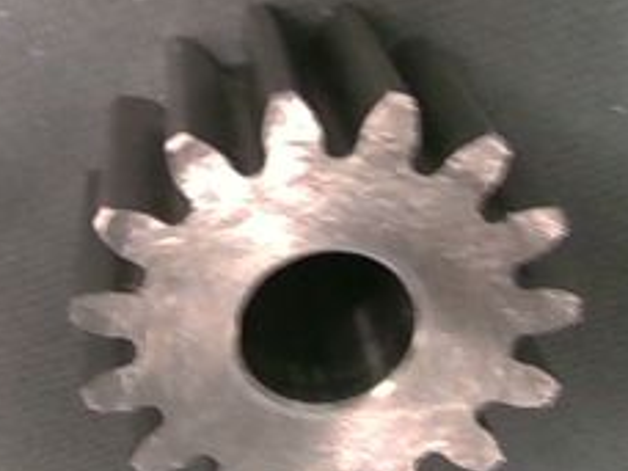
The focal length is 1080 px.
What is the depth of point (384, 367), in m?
0.089
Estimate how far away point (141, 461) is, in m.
0.090
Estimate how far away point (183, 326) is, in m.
0.085
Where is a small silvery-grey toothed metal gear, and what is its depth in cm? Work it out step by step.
Position in the image: (276, 342)
Opposite edges: (113, 122), (497, 461)
Size in pixels = sqrt((497 - 113)**2 + (461 - 122)**2) = 512 px
Real size ~ 4.5 cm
Distance = focal length * real size / size in pixels = 1080 * 4.5 / 512 = 9.5 cm
